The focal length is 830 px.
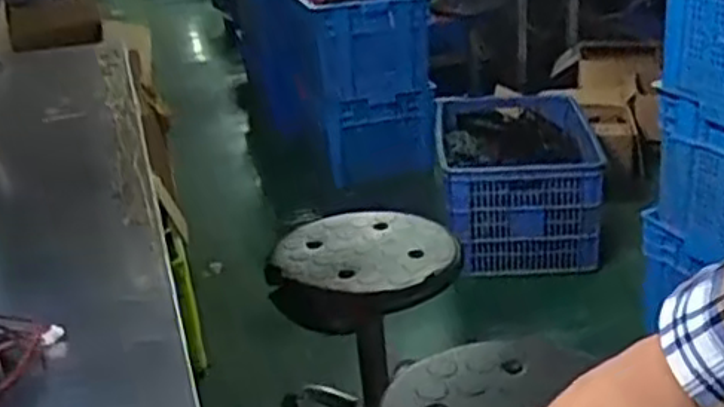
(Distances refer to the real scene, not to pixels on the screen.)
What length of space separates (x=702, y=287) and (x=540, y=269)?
1886 mm

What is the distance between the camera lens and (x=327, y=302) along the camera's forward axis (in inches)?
51.68

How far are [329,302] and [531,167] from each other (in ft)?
3.25

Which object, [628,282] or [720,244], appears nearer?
[720,244]

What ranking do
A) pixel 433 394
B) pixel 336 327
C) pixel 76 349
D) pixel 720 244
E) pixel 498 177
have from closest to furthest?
pixel 76 349 → pixel 433 394 → pixel 336 327 → pixel 720 244 → pixel 498 177

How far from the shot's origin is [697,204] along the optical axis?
1598 millimetres

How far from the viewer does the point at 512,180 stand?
83.71 inches

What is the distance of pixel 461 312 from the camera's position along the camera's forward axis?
205.1 cm

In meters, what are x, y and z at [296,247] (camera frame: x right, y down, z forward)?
(-0.107, 0.076, 1.442)

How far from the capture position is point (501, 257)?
2.20 meters

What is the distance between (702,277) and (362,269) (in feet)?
3.37

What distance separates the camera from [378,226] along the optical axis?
1513 mm

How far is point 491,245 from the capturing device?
85.92 inches

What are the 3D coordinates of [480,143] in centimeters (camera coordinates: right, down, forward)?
(33.4, -16.5, 229.7)

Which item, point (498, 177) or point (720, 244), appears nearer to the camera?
point (720, 244)

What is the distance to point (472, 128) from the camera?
2430 millimetres

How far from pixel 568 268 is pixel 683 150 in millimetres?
694

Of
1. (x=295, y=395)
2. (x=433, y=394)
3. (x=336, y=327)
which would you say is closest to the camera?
(x=433, y=394)

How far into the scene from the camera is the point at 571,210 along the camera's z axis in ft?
7.00

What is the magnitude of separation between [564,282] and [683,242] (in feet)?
1.81

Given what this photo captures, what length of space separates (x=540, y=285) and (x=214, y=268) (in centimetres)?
92.9

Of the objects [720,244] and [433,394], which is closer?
[433,394]

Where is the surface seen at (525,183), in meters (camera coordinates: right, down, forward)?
(0.425, -0.051, 2.119)
